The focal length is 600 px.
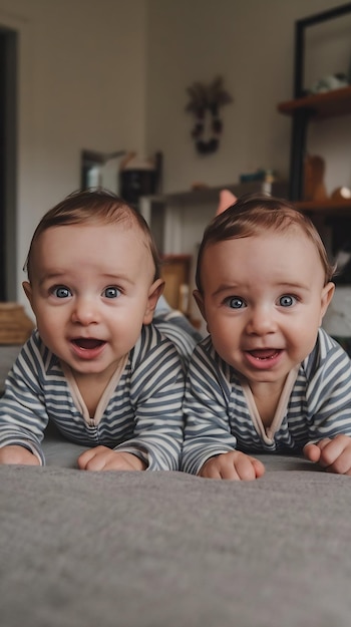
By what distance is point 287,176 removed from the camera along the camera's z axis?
3529mm

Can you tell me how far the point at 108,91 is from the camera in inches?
178

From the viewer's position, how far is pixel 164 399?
843 millimetres

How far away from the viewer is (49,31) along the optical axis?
4139mm

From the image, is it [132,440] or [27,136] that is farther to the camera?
[27,136]

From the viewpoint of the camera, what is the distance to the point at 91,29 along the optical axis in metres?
4.37

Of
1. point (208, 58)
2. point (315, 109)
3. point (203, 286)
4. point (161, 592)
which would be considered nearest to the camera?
point (161, 592)

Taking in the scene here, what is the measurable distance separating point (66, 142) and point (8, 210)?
645mm

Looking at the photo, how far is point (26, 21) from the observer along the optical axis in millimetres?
4014

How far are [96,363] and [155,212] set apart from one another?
372 centimetres

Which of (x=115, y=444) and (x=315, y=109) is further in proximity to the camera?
(x=315, y=109)

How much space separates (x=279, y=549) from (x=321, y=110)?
313 centimetres

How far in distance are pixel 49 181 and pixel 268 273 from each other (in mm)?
3760

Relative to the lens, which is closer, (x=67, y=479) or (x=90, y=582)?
(x=90, y=582)

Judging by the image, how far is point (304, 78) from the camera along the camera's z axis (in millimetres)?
3415

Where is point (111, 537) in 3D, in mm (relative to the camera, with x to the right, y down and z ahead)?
(-40, 142, 383)

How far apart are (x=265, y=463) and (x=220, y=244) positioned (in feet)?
0.96

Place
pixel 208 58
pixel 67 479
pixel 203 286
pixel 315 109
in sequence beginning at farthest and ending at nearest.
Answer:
pixel 208 58, pixel 315 109, pixel 203 286, pixel 67 479

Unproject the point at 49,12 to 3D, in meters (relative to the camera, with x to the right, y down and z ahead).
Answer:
(-0.86, -2.06, 4.14)

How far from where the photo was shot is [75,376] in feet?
2.85

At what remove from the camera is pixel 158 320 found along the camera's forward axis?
1.27 m

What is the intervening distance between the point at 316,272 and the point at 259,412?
22cm

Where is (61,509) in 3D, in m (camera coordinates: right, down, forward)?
(-0.08, 0.14, 0.44)
